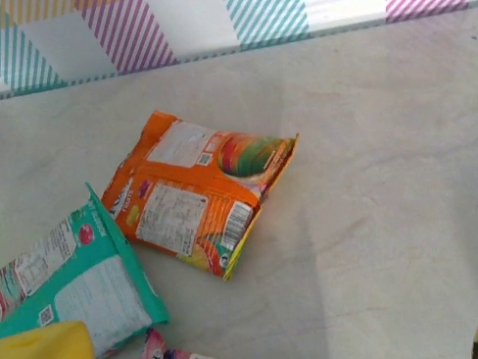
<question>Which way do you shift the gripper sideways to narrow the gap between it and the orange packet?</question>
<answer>Left</answer>
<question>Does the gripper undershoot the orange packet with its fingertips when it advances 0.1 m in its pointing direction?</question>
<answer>Yes</answer>
